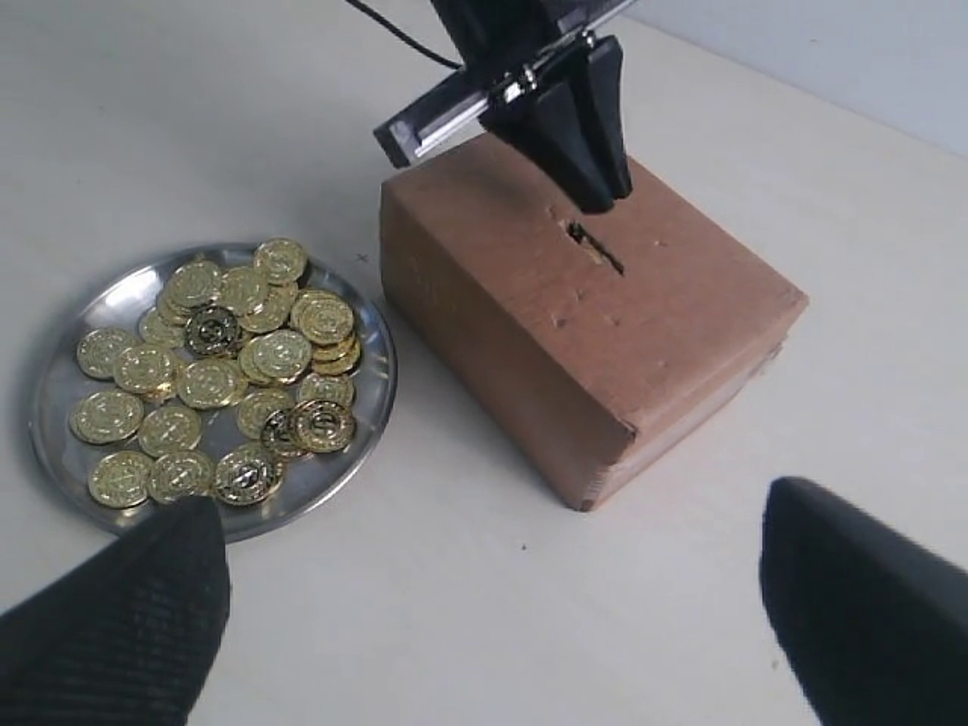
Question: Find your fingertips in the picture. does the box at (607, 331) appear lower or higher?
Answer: Higher.

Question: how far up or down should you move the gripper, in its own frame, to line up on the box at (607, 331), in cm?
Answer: Down: 5.1 centimeters.

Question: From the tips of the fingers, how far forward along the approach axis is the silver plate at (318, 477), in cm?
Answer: 26.0 centimeters.

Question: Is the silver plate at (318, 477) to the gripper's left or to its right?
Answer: Left.

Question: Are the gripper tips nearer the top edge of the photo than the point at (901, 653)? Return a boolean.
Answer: True.

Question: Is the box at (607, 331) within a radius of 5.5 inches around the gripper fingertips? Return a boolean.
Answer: False

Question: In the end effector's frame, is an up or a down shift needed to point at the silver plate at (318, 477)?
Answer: Down.

